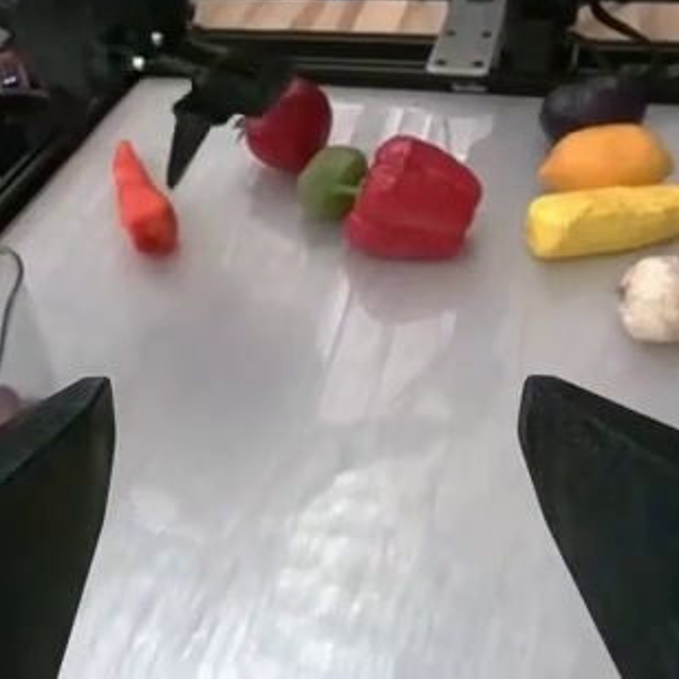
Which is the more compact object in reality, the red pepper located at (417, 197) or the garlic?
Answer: The garlic
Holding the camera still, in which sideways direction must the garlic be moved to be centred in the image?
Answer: Left
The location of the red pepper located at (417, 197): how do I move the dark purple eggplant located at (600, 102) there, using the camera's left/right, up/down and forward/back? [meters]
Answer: Left 0.135 metres, down 0.071 metres, back 0.053 metres
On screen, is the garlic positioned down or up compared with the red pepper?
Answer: Down
